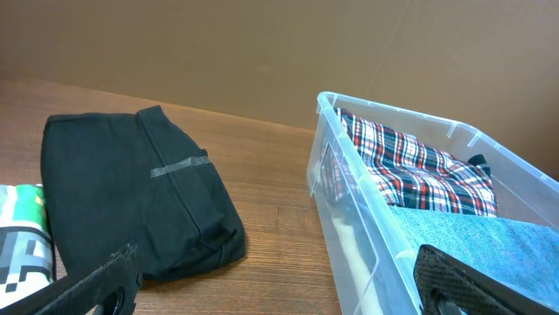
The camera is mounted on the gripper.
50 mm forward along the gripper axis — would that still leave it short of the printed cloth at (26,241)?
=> Yes
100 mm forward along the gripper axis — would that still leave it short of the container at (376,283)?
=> No
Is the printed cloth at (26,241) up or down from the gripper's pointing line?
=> Down
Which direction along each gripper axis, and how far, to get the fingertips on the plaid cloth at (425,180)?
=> Right: 181 mm; down: 107 mm; forward: 232 mm
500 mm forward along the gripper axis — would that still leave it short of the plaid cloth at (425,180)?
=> No
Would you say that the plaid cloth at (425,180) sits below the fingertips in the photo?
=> No
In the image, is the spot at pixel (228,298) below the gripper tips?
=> Yes
